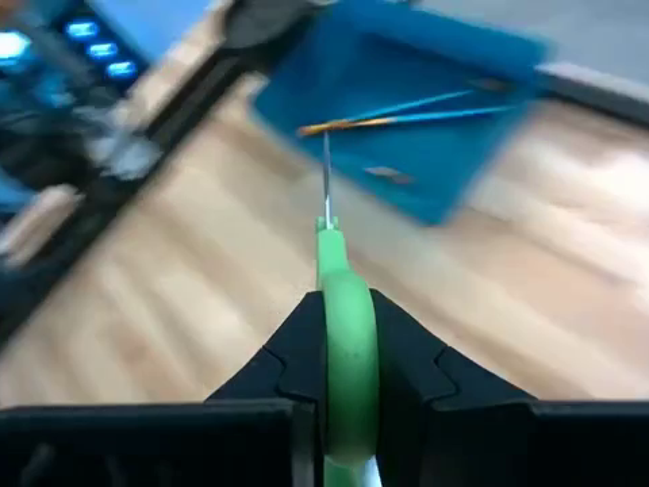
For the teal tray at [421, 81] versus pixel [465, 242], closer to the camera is pixel [465, 242].
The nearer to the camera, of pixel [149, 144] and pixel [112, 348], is pixel [112, 348].
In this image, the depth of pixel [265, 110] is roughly 50.8 centimetres.
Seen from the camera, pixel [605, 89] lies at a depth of 40.5 centimetres.
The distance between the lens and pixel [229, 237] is 50.8 centimetres.
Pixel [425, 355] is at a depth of 7.2 centimetres.
